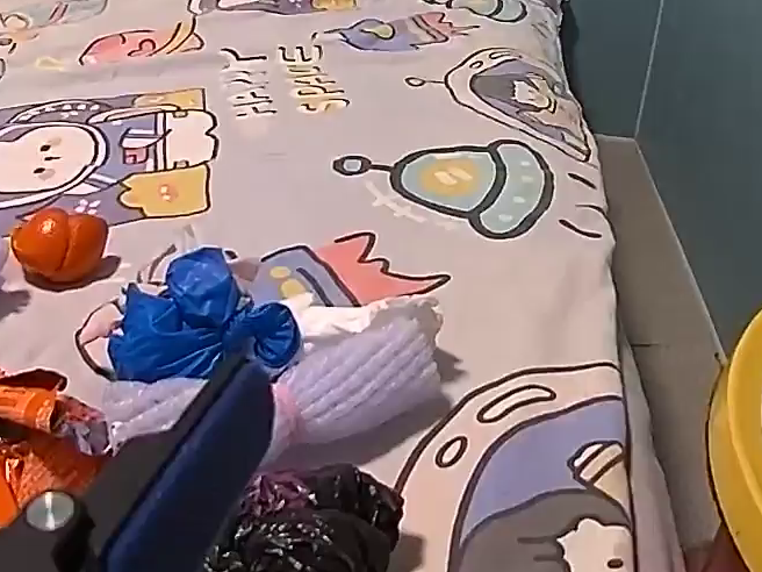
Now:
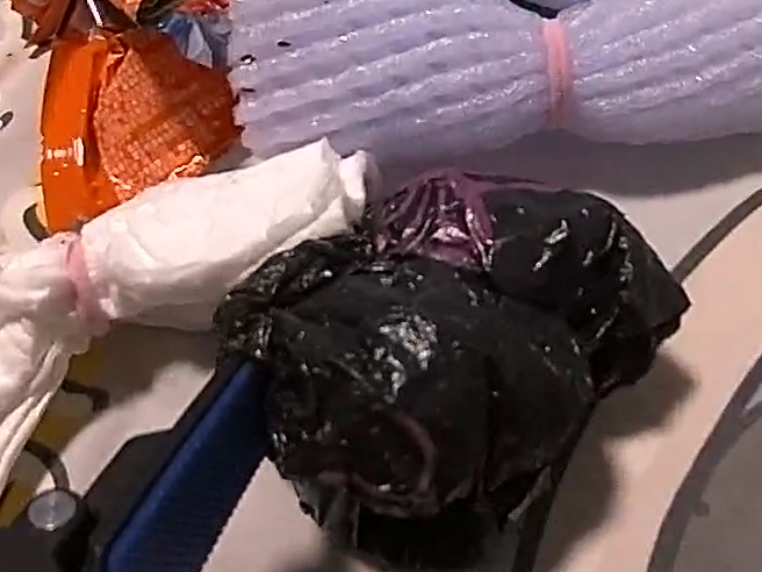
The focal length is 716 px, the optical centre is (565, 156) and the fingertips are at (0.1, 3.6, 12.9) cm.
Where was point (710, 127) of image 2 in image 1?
[380, 416]
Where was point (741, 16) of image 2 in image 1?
[375, 351]
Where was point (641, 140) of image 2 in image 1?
[346, 434]
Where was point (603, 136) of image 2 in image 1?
[324, 439]
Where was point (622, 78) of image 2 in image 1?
[324, 404]
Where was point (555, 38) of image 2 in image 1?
[284, 393]
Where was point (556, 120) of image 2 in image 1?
[297, 437]
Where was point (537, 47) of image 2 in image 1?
[277, 400]
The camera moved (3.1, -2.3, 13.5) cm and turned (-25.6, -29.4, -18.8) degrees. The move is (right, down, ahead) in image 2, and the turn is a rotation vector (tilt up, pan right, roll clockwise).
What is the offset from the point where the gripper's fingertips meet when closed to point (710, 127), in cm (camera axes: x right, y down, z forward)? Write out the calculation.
Match in image 1: (380, 416)
Lens distortion: too large to triangulate
Estimated depth ≈ 17.3 cm
Right of the camera = (x - centre x) × depth / focal length = (710 - 565) × 17.3 / 716 = 3.5 cm
Down from the camera = (y - centre y) × depth / focal length = (127 - 156) × 17.3 / 716 = -0.7 cm
Offset = (right, down, depth) - fingertips = (3.5, -0.7, 17.3) - (0.1, 3.6, 12.9) = (3.4, -4.3, 4.4) cm
Is that point where the fingertips would close? no
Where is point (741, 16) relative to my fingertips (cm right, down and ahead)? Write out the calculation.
Match in image 1: (375, 351)
Lens distortion: too large to triangulate
Estimated depth ≈ 16.7 cm
Right of the camera ≈ 4.2 cm
Down from the camera ≈ -3.4 cm
Offset = (right, down, depth) - fingertips = (4.2, -3.4, 16.7) - (0.1, 3.6, 12.9) = (4.1, -7.0, 3.8) cm
Is that point where the fingertips would close? no
